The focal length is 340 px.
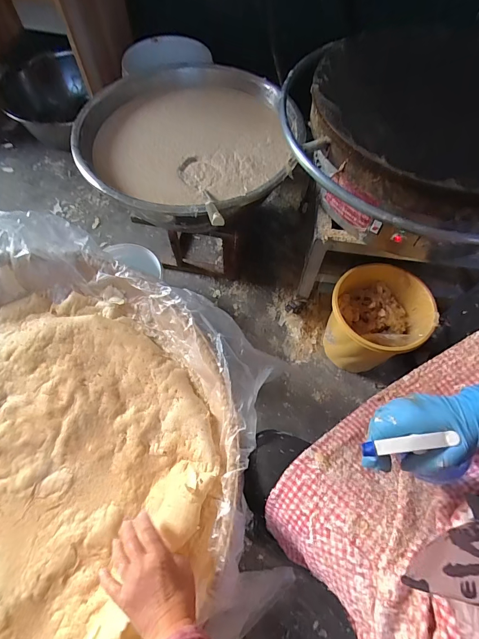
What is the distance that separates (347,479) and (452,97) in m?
1.405

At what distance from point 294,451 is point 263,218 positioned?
973 millimetres

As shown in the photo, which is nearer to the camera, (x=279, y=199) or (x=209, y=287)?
(x=209, y=287)

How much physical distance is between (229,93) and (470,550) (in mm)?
1258

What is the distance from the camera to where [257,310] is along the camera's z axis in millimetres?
1132

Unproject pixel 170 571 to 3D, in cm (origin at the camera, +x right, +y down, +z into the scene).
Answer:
(-8.1, 29.5, 39.6)

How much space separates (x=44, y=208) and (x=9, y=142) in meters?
0.466

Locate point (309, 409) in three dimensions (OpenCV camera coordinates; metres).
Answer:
(0.201, 0.261, 0.974)

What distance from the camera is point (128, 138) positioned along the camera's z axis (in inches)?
37.24

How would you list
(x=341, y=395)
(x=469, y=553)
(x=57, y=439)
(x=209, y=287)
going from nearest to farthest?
(x=469, y=553), (x=57, y=439), (x=341, y=395), (x=209, y=287)

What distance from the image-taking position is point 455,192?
1.917 feet

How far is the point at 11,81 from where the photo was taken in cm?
140.5

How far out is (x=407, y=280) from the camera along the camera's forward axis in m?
0.878

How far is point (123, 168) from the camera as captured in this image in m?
0.917

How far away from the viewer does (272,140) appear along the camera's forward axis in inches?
39.56

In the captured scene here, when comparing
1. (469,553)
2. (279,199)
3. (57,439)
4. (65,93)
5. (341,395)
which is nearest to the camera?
(469,553)

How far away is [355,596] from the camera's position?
1.317ft

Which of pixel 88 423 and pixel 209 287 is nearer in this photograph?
pixel 88 423

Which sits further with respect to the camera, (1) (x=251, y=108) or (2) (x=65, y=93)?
(2) (x=65, y=93)

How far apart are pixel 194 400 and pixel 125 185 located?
0.648 metres

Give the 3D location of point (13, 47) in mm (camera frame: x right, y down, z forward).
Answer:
(-951, -1148, 1420)

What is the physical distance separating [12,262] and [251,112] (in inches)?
32.05

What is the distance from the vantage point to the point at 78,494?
20.67 inches
